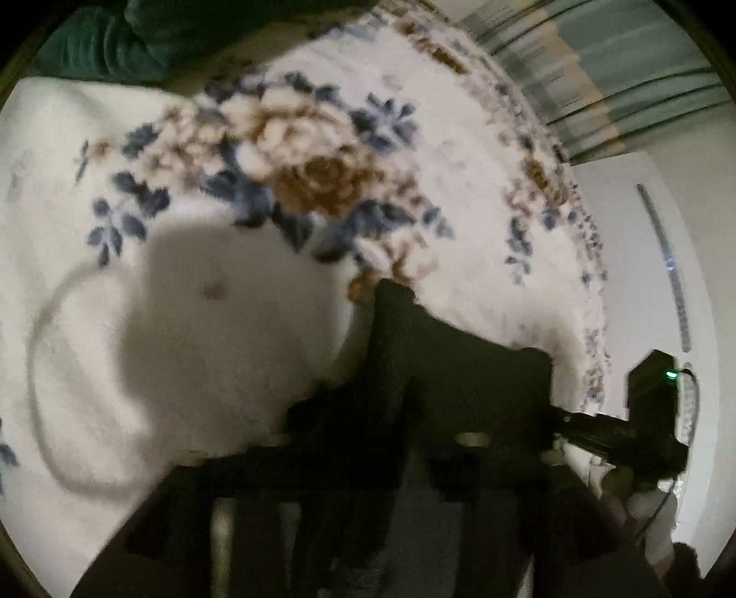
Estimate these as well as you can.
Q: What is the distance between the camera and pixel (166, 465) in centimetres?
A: 7.7
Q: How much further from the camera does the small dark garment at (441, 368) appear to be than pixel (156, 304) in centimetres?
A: 7.6
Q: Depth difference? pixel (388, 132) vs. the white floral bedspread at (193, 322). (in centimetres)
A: 9.0
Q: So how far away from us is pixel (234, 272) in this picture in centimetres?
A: 11.0
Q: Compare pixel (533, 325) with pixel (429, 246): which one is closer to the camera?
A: pixel (429, 246)
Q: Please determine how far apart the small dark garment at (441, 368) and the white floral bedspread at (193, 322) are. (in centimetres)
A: 13.6
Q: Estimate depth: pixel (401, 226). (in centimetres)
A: 17.4
